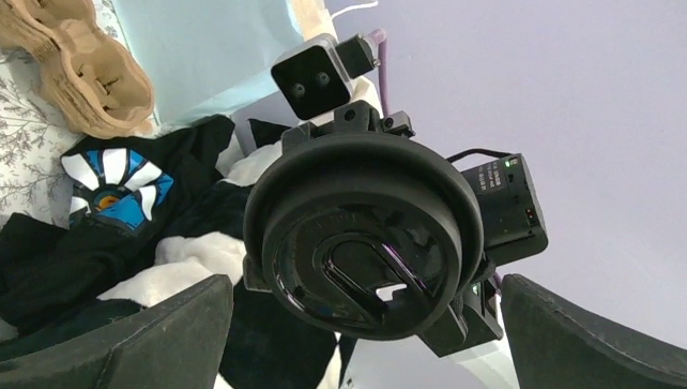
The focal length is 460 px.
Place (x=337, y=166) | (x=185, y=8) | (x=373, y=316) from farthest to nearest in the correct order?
(x=185, y=8) → (x=373, y=316) → (x=337, y=166)

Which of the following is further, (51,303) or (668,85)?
(668,85)

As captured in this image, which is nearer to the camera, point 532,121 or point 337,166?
point 337,166

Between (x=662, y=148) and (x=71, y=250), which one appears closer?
(x=71, y=250)

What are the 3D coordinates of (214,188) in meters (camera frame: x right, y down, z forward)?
(-0.180, -0.008, 0.662)

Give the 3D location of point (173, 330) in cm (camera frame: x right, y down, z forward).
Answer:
(-3.9, 3.1, 10.6)

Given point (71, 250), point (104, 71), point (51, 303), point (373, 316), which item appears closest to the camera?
point (373, 316)

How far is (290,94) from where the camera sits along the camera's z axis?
302 mm

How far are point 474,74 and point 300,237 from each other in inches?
26.86

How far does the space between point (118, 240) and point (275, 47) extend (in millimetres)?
305

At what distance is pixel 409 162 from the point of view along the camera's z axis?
5.84 inches

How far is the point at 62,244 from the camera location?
0.469 metres

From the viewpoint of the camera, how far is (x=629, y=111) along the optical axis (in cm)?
68.5

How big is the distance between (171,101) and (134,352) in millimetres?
662

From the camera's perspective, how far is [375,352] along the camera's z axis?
36.17 inches

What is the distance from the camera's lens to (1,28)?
496mm

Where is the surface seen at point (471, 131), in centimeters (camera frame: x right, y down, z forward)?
(22.0, -10.7, 78.2)

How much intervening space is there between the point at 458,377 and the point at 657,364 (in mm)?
873

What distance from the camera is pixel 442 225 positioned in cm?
14.8

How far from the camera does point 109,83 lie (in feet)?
1.953

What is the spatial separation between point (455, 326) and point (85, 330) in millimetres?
318

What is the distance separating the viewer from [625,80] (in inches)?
26.87

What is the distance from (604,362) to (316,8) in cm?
69.5
